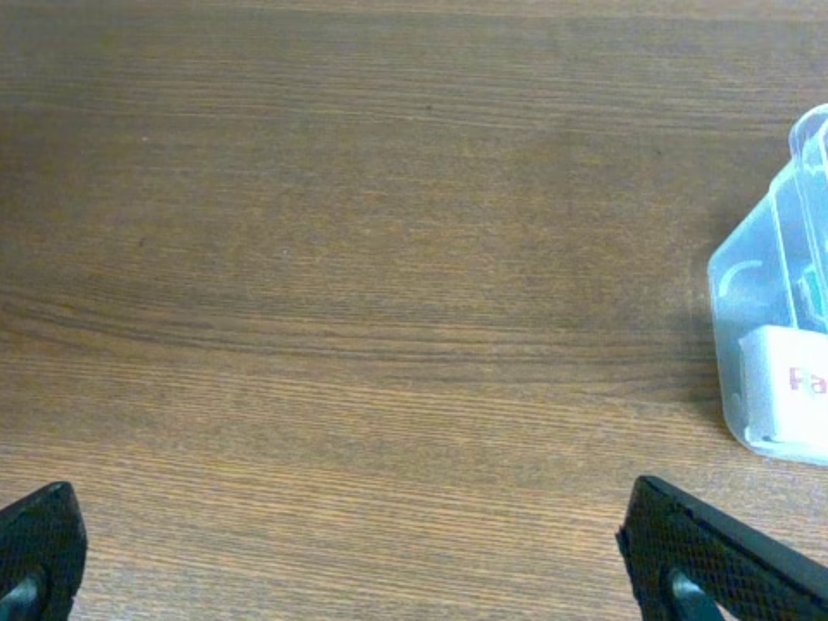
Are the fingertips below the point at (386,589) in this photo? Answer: no
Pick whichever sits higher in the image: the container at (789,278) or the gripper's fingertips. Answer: the container at (789,278)
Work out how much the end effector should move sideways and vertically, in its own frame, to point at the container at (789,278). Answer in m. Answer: right 0.194 metres, down 0.024 metres
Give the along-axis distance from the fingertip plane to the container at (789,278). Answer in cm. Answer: 16.0 centimetres
